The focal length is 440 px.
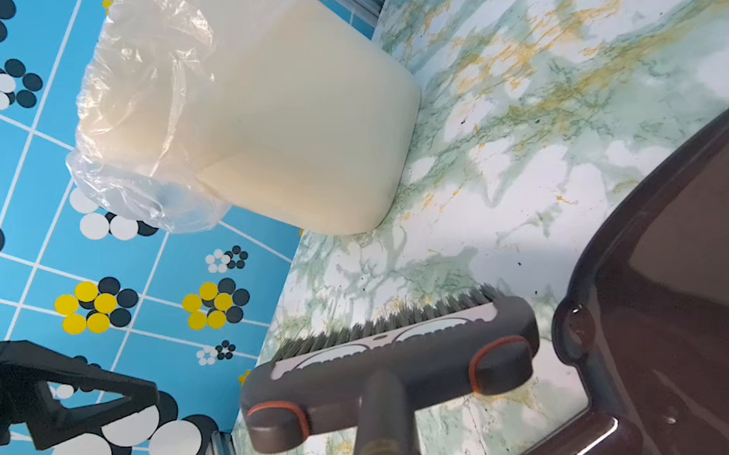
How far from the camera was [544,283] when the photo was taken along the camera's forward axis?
0.254 m

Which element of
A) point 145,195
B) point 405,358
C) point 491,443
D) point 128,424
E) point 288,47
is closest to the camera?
point 405,358

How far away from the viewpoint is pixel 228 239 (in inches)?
28.03

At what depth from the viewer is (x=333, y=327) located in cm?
47.0

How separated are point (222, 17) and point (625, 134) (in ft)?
0.909

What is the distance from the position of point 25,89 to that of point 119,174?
332mm

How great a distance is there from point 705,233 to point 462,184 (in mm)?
185

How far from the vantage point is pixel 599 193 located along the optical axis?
24.3 centimetres

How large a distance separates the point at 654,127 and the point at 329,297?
0.358m

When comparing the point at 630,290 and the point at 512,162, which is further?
the point at 512,162

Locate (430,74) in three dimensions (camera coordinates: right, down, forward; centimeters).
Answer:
(7.2, -15.1, 46.8)

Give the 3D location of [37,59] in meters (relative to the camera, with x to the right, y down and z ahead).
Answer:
(-0.422, -0.202, 0.592)

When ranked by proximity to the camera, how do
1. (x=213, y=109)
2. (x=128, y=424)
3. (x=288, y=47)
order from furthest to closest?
(x=128, y=424)
(x=288, y=47)
(x=213, y=109)

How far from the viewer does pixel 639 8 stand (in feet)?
0.860

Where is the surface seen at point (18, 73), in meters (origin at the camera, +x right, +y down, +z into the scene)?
(-0.441, -0.184, 0.586)

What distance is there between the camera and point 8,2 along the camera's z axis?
575mm

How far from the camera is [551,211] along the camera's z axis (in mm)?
267

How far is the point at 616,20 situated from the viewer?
274 millimetres

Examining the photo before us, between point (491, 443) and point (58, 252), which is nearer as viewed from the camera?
point (491, 443)

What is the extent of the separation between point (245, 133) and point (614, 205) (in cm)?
27.4

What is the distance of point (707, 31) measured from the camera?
0.722 feet

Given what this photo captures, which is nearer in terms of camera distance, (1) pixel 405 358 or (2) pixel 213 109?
(1) pixel 405 358

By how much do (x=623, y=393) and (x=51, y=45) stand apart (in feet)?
2.372
